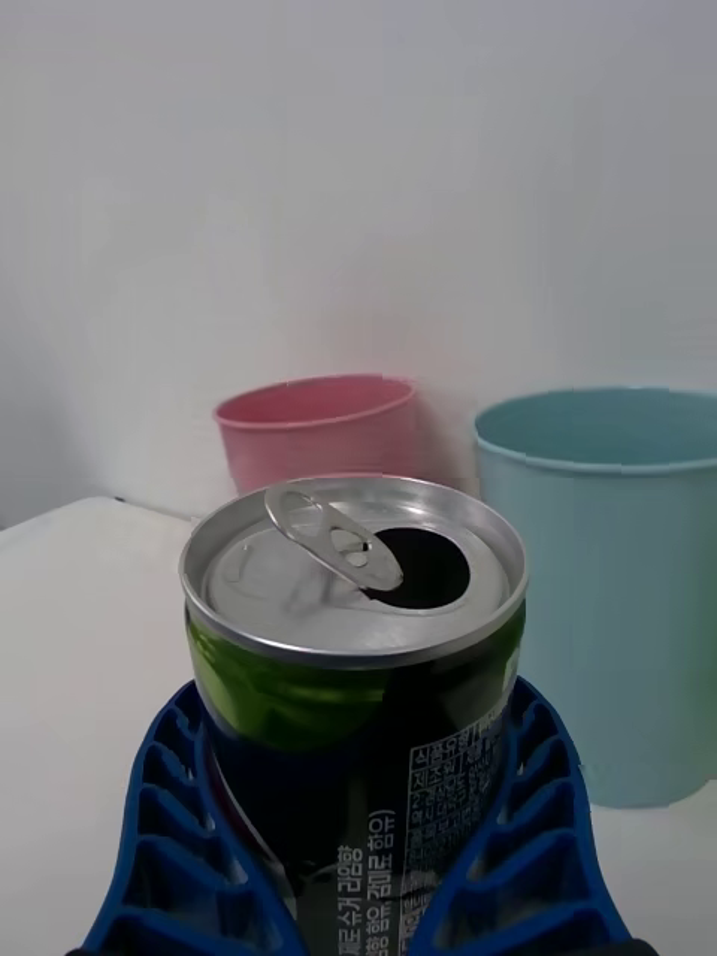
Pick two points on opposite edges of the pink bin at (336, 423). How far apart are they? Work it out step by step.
Real size ≈ 15.0 cm
Opposite edges: (222, 440), (416, 422)
Size in the image = sqrt((416 - 222)^2 + (440 - 422)^2) = 195 px
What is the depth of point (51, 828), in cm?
38.0
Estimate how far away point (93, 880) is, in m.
0.343
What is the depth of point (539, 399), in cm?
40.9
